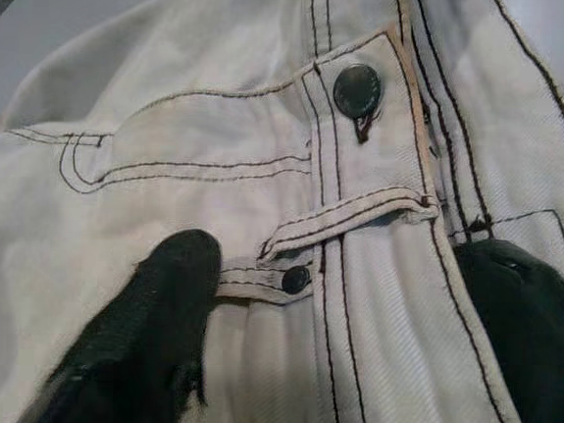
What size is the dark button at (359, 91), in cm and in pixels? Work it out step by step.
Real size: about 1.4 cm
Edges: (333, 91), (381, 91)
Size in pixels = 381 - 333 = 48 px
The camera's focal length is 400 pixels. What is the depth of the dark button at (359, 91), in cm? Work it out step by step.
Depth = focal length * real size / size in pixels = 400 * 1.4 / 48 = 11.7 cm
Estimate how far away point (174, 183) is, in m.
0.126
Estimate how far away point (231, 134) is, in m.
0.132
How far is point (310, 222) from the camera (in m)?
0.102
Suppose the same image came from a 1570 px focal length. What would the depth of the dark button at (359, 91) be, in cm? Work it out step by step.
Depth = focal length * real size / size in pixels = 1570 * 1.4 / 48 = 45.8 cm
